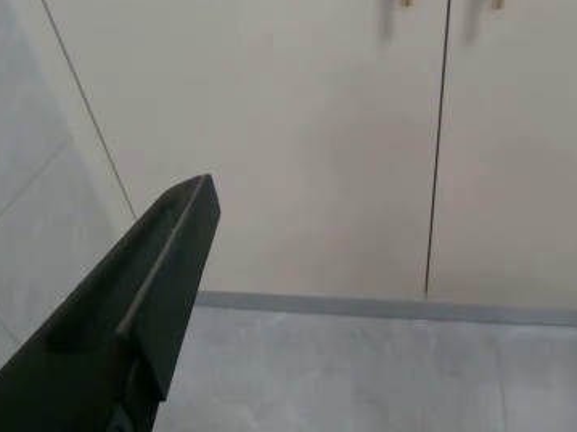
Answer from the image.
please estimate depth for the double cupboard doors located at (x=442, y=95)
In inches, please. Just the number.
20.7

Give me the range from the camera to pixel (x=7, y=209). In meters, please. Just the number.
0.569

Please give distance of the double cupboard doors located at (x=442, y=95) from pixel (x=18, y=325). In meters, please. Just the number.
0.504

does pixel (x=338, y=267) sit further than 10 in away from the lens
Yes.

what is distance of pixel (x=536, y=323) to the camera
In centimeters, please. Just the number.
80.4

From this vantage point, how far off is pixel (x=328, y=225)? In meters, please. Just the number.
0.673

